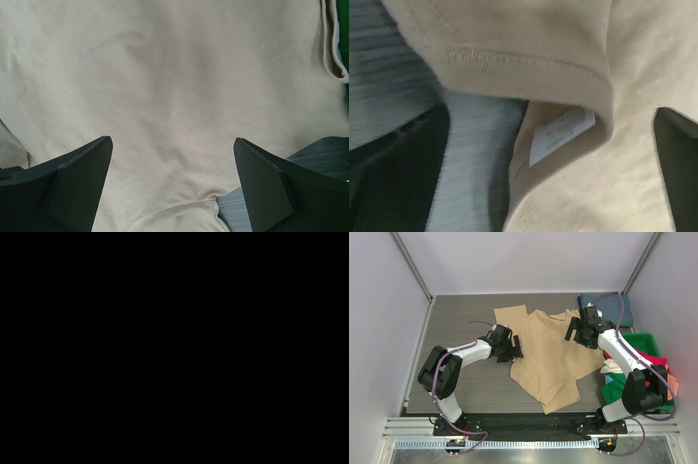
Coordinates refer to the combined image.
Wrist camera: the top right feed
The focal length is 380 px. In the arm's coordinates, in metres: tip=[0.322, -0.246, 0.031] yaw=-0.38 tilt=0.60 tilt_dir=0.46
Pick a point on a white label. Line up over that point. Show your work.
White label: pixel (561, 134)
Spot straight below the gripper: (538, 96)
Gap right in the picture ≈ 0.003 m
Gap up in the picture ≈ -0.011 m
Picture right, in the arm's axes = (cos(yaw), sin(yaw)) = (cos(-0.38), sin(-0.38)) = (0.929, -0.371)
Picture up, in the arm's axes = (-sin(yaw), cos(yaw)) = (0.371, 0.929)
Move = gap right * picture right + gap up * picture up = 0.003 * (0.929, -0.371) + (-0.011) * (0.371, 0.929) = (-0.001, -0.011) m
Goal = tip + move = (0.322, -0.246) + (-0.001, -0.011) = (0.321, -0.257) m
Distance to move = sqrt((-0.001)^2 + (-0.011)^2) = 0.011 m
Lined up before moving (within 0.02 m)? 0.011 < 0.02, so yes
